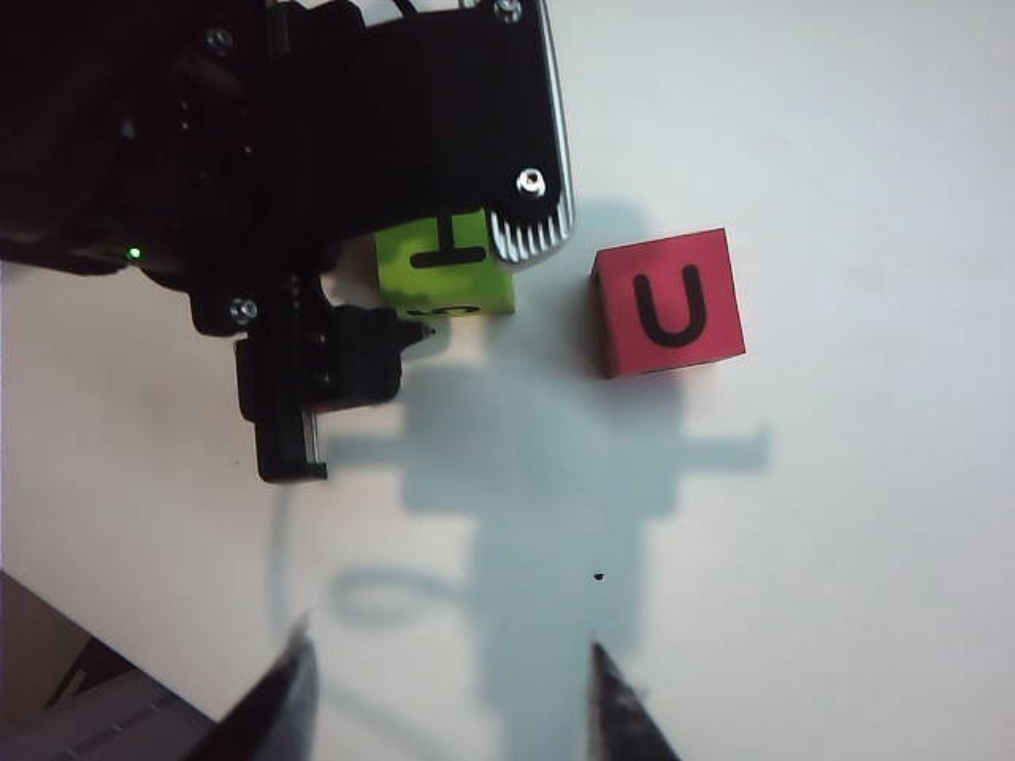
(1) The camera is staying still. Which way should the red block near (668, 297) move so it's centred from side to side in the photo?
(A) left
(B) right
Solution: A
(2) Do you think the red block near (668, 297) is too wide for the gripper fingers if they open to 87 mm?
(A) Yes
(B) No
Solution: B
(3) The red block near (668, 297) is fixed in place; which horizontal direction should the green block near (438, 270) be shifted to reach it?
(A) right
(B) left
Solution: A
